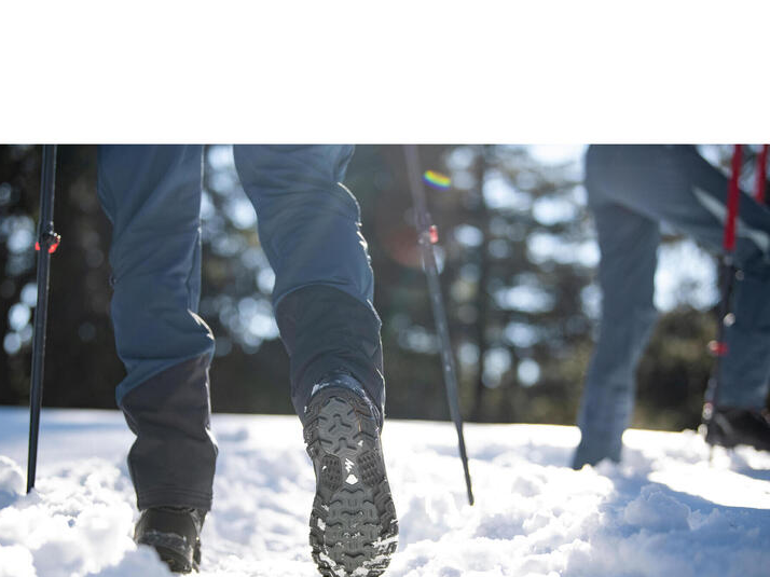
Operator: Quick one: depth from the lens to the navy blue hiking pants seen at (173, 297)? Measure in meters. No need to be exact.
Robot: About 1.50 m.
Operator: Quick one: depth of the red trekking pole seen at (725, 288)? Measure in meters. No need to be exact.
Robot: About 2.10 m.
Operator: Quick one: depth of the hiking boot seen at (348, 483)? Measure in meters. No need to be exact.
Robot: About 1.23 m.
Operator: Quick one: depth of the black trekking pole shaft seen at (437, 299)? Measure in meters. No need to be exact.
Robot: About 1.80 m.
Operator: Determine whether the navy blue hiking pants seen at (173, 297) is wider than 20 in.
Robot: no
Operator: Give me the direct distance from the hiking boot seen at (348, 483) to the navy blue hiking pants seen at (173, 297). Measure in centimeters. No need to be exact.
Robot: About 45 cm apart.
